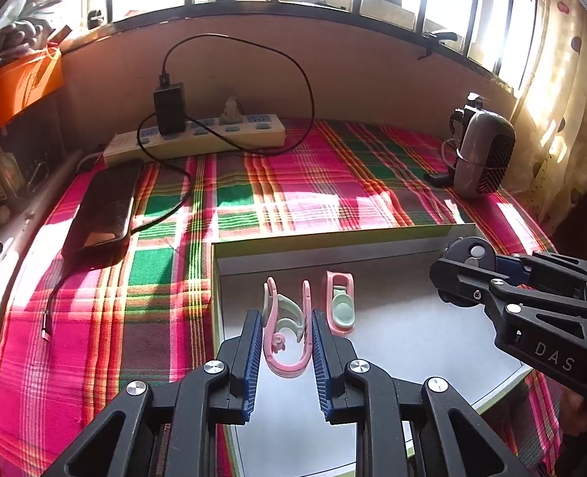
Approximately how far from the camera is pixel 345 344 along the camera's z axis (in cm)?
9.0

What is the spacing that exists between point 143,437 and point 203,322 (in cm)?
11.3

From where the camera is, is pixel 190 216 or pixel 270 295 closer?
pixel 270 295

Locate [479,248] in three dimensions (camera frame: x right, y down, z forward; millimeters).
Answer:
(118, 5, 132)

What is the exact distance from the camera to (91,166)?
28.5 cm

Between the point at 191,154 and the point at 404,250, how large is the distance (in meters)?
0.28

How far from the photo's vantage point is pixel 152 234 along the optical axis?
20.6cm

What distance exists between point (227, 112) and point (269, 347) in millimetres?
328

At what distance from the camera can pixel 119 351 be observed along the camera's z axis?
13.1 cm

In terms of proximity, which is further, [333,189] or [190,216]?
[333,189]

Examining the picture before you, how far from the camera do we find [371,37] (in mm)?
336

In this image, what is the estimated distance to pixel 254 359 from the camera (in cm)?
8.6

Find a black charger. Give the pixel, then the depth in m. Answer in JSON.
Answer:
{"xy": [169, 106], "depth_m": 0.277}

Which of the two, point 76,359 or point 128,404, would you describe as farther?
point 76,359

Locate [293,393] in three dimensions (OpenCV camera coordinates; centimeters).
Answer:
(0.0, 8.9, 12.9)

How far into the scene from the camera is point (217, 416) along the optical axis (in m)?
0.06

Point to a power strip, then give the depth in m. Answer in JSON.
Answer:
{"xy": [200, 138], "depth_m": 0.299}

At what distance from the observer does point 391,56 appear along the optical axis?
365mm

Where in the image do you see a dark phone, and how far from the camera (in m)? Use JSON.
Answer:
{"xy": [107, 209], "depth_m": 0.206}

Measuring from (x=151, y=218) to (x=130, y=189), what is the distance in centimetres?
4.8
